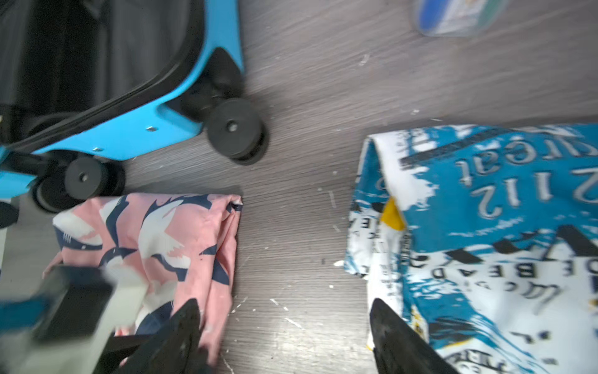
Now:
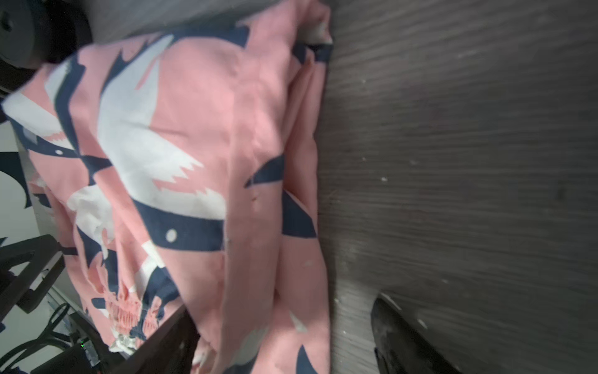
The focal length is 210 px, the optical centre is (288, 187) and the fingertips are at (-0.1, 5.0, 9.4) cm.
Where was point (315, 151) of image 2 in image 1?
[234, 243]
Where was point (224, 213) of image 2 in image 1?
[188, 265]
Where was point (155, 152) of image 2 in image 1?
[165, 242]
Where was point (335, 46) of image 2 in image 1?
[244, 204]
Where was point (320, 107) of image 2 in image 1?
[237, 226]
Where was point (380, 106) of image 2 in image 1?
[264, 221]
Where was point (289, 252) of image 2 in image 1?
[213, 288]
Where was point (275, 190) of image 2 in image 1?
[210, 258]
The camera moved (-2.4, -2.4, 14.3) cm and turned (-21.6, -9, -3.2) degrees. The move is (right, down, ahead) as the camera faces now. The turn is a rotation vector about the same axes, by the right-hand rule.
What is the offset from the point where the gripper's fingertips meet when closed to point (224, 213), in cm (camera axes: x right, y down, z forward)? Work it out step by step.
In image 1: (188, 265)
Lens distortion: small, but non-square pixels can throw off triangulation
Depth by eye ≈ 8.0 cm
Right of the camera = (x - centre x) · depth / focal length = (224 - 288) · 8.0 / 210 = -2.4 cm
Down from the camera = (y - centre y) · depth / focal length = (213 - 187) · 8.0 / 210 = 1.0 cm
From the fingertips = (right, down, depth) - fingertips = (-2.4, 1.0, 8.0) - (-0.1, 5.0, 9.4) = (-2.3, -4.0, -1.4) cm
Between the fingers? no
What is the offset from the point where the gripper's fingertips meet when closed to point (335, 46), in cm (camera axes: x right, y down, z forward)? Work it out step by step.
In image 1: (244, 204)
Lens distortion: small, but non-square pixels can throw off triangulation
Depth by eye ≈ 8.1 cm
Right of the camera ≈ 1.8 cm
Down from the camera ≈ -5.1 cm
From the fingertips = (right, down, depth) - fingertips = (1.8, -5.1, 8.1) - (-0.1, 5.0, 9.4) = (1.9, -10.1, -1.3) cm
Between the fingers? no
